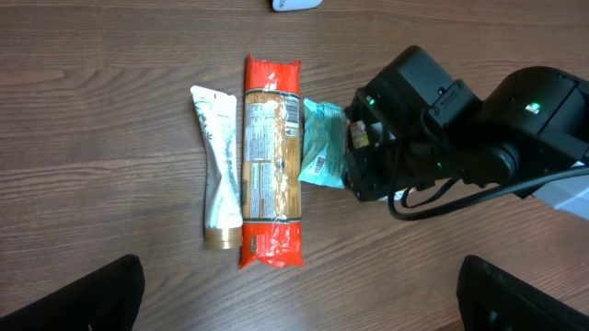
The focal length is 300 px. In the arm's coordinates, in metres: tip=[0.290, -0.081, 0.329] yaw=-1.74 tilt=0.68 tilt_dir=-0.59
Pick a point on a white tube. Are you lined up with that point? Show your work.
White tube: at (215, 105)
Where the gripper would land, going straight down: (220, 227)
Offset right in the image ≈ -0.013 m
Offset up in the image ≈ 0.159 m
Image right, in the arm's axes = (cos(yaw), sin(yaw)) = (cos(-1.74), sin(-1.74)) = (-0.168, -0.986)
Image up, in the arm's axes = (-sin(yaw), cos(yaw)) = (0.986, -0.168)
Move = offset right × image right + offset up × image up = -0.013 × (-0.168, -0.986) + 0.159 × (0.986, -0.168) = (0.159, -0.014) m
New position = tip + move = (0.290, -0.081) + (0.159, -0.014) = (0.449, -0.095) m
Length of the move = √(0.159² + (-0.014)²) = 0.160 m
Lined up (within 0.02 m)? 0.160 ≥ 0.02, so no
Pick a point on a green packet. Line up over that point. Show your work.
Green packet: at (324, 145)
Where the gripper would land, going straight down: (220, 227)
Offset right in the image ≈ 0.145 m
Offset up in the image ≈ 0.117 m
Image right, in the arm's axes = (cos(yaw), sin(yaw)) = (cos(-1.74), sin(-1.74)) = (-0.168, -0.986)
Image up, in the arm's axes = (-sin(yaw), cos(yaw)) = (0.986, -0.168)
Move = offset right × image right + offset up × image up = 0.145 × (-0.168, -0.986) + 0.117 × (0.986, -0.168) = (0.091, -0.163) m
New position = tip + move = (0.290, -0.081) + (0.091, -0.163) = (0.381, -0.244) m
Length of the move = √(0.091² + (-0.163)²) = 0.187 m
Lined up before the move (within 0.02 m)? 0.187 ≥ 0.02, so no
